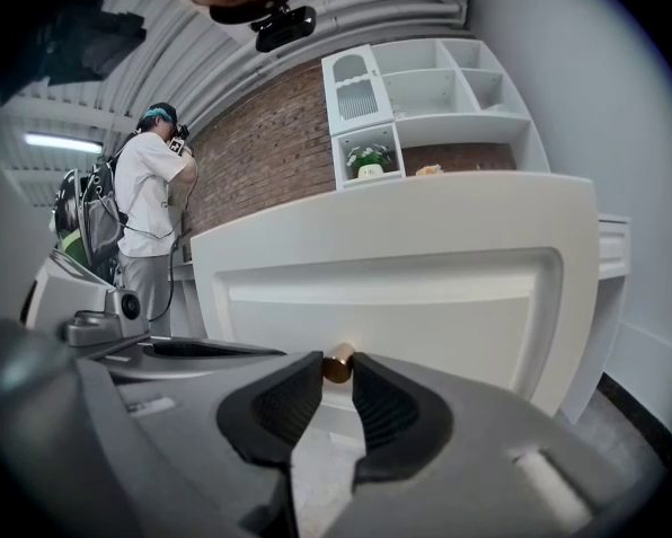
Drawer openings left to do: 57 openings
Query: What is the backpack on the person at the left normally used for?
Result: Carrying things on your back
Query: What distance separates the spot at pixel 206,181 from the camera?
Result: 145.1 cm
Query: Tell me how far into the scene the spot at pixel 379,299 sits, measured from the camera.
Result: 10.6 cm
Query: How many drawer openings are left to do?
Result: There are 57 openings left to do.
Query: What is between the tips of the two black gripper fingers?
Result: It is a small brass-coloured knob.
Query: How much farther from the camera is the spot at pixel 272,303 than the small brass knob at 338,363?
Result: 3.0 cm
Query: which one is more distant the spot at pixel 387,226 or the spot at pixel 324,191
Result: The spot at pixel 324,191
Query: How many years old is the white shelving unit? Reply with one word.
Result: Unknown
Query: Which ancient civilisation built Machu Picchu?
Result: The Inca
